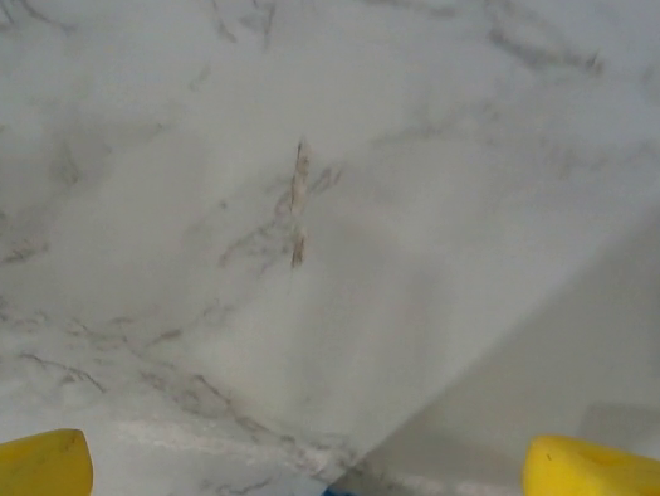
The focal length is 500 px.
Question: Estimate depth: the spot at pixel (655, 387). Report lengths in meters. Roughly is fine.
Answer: 0.13 meters

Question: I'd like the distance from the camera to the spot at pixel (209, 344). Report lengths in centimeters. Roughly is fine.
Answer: 14 centimeters

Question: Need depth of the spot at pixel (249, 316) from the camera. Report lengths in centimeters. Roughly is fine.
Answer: 14 centimeters

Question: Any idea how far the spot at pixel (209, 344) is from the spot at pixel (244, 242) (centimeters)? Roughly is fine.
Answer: 3 centimeters

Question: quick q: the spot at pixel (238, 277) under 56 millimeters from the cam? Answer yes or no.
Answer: no

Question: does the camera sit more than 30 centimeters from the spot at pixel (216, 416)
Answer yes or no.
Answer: no

